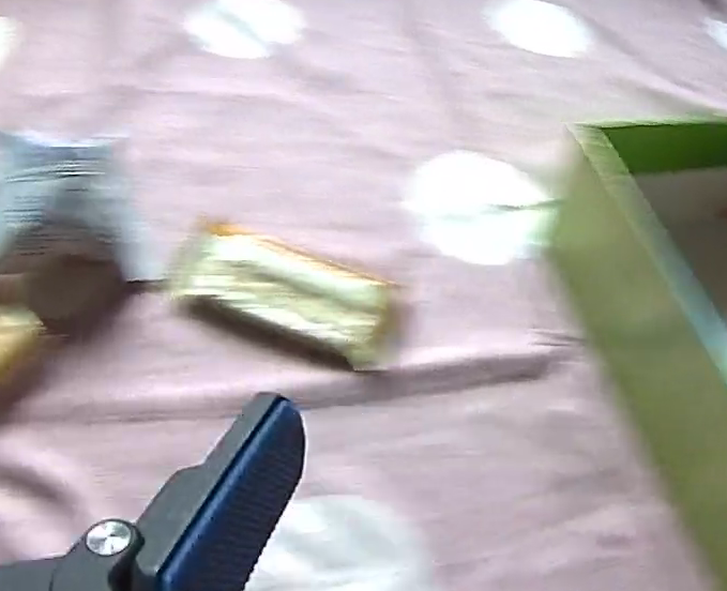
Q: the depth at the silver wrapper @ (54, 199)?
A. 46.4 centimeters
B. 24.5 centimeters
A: B
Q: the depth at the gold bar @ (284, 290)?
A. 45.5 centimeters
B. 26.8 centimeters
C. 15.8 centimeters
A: B
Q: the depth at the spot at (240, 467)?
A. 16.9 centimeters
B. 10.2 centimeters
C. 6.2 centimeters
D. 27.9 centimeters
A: B
